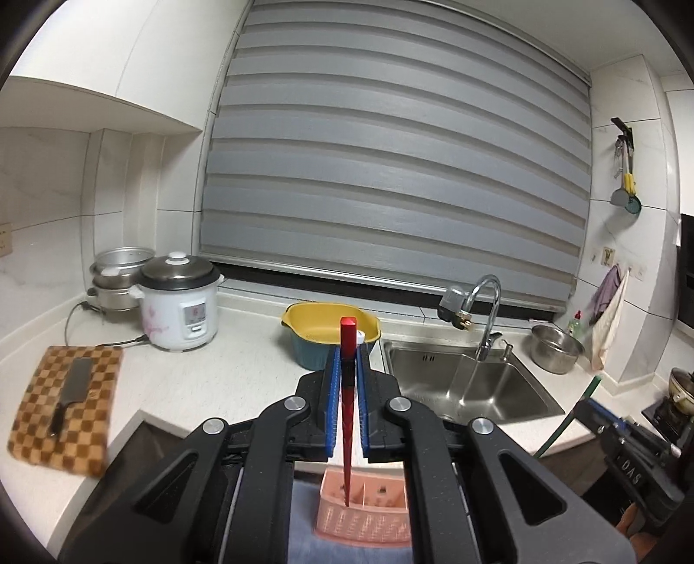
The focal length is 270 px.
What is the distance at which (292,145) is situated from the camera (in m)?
0.835

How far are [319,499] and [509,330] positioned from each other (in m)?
1.014

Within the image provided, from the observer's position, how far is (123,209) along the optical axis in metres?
0.736

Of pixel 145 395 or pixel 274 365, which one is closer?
pixel 145 395

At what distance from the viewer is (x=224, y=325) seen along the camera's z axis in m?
0.833

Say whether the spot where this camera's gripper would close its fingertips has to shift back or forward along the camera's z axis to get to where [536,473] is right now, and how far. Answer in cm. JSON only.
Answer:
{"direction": "back", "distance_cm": 9.1}

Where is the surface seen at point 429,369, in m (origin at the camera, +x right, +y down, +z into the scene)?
(0.305, 0.327, 0.923)

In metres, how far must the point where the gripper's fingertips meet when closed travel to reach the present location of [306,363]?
0.594

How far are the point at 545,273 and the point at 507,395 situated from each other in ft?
1.842

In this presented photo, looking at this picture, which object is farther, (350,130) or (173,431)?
(350,130)

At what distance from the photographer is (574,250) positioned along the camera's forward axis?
92.6cm

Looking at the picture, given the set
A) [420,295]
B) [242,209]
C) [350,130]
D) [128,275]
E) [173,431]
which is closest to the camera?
[173,431]

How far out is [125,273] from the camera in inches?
23.06

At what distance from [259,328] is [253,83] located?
0.913 metres

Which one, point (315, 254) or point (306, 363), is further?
point (315, 254)

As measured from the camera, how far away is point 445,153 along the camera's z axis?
2.744 feet

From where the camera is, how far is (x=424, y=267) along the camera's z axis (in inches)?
37.72

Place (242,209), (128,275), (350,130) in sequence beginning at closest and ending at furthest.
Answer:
(128,275)
(350,130)
(242,209)

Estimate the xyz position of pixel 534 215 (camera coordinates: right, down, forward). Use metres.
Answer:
(0.777, -0.277, 0.889)

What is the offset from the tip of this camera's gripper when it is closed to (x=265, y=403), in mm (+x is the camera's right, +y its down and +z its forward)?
(-186, 241, 409)

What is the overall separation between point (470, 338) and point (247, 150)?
111.6cm

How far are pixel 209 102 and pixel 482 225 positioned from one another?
44.82 inches

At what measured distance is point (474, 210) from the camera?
89.3cm

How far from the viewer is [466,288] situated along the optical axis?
98.0cm

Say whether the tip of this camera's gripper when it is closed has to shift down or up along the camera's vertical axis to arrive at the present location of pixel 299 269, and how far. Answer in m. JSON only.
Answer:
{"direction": "up", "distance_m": 0.079}

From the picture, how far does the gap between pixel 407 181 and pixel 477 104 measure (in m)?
0.452

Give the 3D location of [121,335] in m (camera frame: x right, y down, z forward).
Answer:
(-0.707, 0.168, 0.598)
